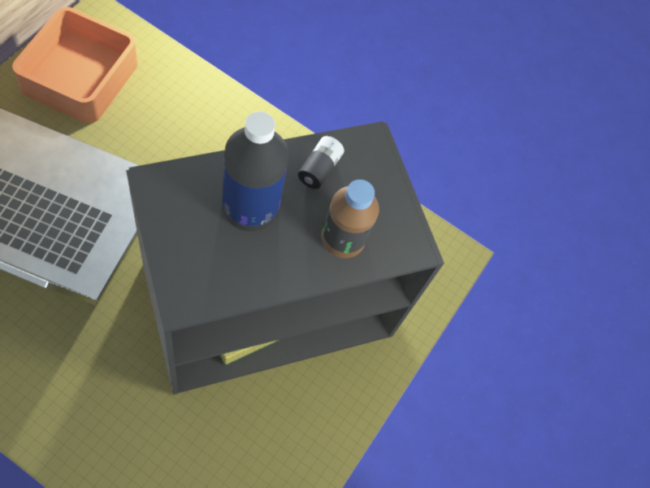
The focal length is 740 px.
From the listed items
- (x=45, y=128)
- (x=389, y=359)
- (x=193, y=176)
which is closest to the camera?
(x=193, y=176)

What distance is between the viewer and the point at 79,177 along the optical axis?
117.7cm

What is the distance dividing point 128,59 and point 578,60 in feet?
5.908

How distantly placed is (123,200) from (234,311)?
0.427 m

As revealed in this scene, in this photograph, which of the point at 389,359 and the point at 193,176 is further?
the point at 389,359

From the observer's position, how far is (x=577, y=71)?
2.523 metres

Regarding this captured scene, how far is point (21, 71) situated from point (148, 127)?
223 mm

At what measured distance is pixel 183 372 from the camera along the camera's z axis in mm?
1070

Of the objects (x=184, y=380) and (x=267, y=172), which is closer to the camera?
(x=267, y=172)

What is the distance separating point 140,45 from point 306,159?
553 mm

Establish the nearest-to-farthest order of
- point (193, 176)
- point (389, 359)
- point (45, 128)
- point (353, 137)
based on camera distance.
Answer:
point (193, 176) → point (353, 137) → point (389, 359) → point (45, 128)

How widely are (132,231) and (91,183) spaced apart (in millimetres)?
108

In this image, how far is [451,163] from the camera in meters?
2.278

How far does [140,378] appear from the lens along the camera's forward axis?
1.064 m

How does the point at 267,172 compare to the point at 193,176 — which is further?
the point at 193,176

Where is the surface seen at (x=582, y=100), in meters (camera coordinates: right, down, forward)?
(0.867, -0.482, 2.471)

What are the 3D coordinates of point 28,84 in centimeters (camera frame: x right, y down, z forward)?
(-48.6, -26.1, 120.4)

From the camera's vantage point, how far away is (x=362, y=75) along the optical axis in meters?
2.379

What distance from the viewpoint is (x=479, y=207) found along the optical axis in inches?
87.51

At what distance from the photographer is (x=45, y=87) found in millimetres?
1189

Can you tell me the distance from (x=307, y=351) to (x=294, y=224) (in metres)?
0.286

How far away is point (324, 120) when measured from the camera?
227.8 centimetres

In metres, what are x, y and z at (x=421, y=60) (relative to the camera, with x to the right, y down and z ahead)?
(0.320, -0.609, 2.442)
